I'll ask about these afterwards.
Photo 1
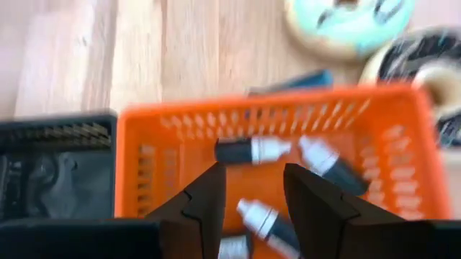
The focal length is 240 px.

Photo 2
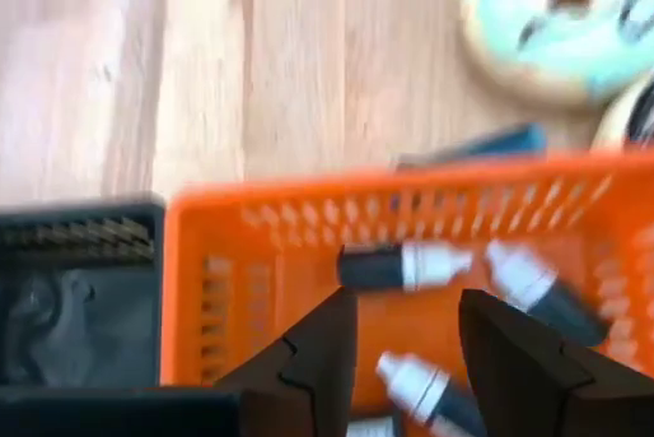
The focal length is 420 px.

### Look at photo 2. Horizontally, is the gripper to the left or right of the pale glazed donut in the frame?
Left

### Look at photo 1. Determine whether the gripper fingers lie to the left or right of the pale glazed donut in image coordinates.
Left

